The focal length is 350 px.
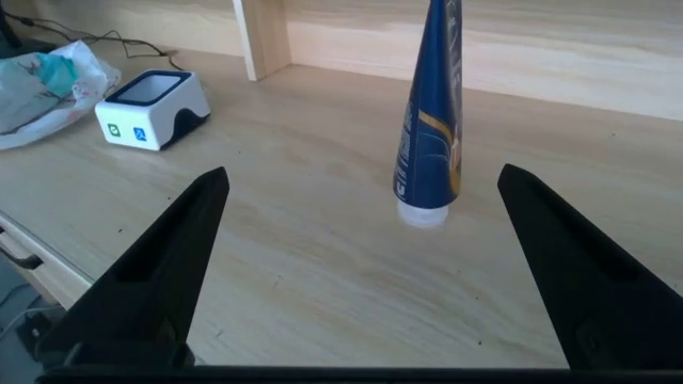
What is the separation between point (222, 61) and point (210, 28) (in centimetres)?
8.8

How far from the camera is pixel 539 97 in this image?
49.1 cm

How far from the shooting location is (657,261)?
0.889 feet

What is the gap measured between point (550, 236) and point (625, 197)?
31.6cm

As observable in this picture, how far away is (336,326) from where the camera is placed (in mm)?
244

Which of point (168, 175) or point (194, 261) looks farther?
point (168, 175)

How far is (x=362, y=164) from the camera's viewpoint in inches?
15.48

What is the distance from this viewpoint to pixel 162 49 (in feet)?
2.732

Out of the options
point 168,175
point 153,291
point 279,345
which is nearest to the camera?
point 153,291

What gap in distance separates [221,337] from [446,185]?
0.651 feet

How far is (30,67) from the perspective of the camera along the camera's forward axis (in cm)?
59.7

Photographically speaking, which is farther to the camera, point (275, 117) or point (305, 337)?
point (275, 117)

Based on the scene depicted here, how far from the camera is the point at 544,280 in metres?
0.097

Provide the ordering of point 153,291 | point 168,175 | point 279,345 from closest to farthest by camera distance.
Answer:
point 153,291 → point 279,345 → point 168,175

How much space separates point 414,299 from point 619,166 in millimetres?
282

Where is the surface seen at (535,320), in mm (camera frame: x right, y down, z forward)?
(129, 85, 235)

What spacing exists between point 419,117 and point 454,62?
4.0cm

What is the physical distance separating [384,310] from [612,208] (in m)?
0.238

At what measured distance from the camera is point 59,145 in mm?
478

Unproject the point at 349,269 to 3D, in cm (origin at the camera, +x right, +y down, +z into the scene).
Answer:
(0.6, 6.0, 28.1)

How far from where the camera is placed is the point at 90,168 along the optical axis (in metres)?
0.425

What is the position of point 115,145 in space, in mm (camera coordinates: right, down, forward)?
(-300, -64, 464)
